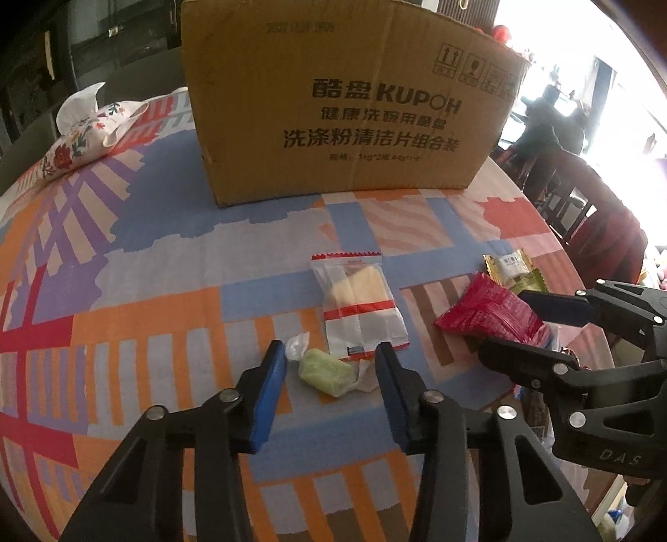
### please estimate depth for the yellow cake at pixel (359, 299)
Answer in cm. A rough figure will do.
13

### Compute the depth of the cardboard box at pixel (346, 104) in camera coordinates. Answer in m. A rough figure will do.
0.12

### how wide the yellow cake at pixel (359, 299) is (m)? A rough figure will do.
0.04

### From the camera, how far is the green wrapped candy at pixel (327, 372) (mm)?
116

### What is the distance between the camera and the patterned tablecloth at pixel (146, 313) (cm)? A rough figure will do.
13

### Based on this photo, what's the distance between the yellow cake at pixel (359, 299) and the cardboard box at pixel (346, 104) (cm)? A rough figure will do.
11

